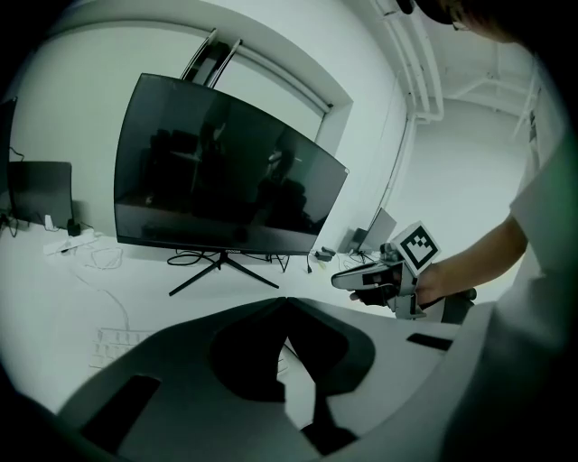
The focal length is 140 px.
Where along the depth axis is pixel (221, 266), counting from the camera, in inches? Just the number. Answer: 17.5
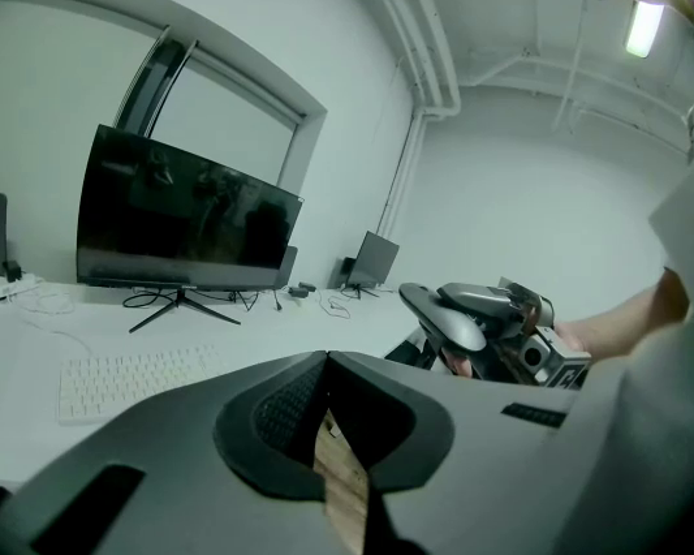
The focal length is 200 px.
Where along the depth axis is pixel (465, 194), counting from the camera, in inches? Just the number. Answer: 67.3
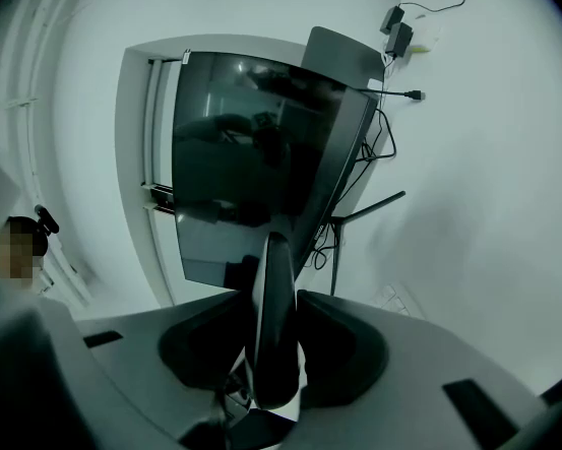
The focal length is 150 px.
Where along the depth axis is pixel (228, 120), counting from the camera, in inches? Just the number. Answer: 8.9
